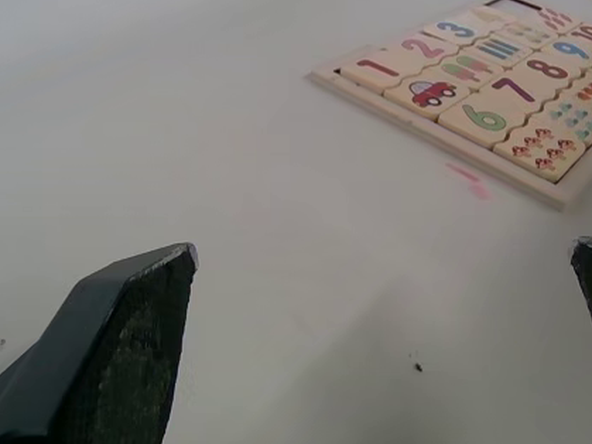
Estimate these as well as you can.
What distance is the point at (417, 429) from the camera at?
Answer:
131 mm.
What distance is the point at (558, 130) from the camera at?
Answer:
234 mm.
What distance is the point at (301, 423) from the camera at?
Answer:
131 mm.
What distance is the point at (99, 330) from the camera at?
Answer:
67 mm.
What distance is the point at (519, 135) from the camera at?
Answer:
228 mm.
What distance is the point at (544, 16) from the camera at?
Answer:
338 mm.
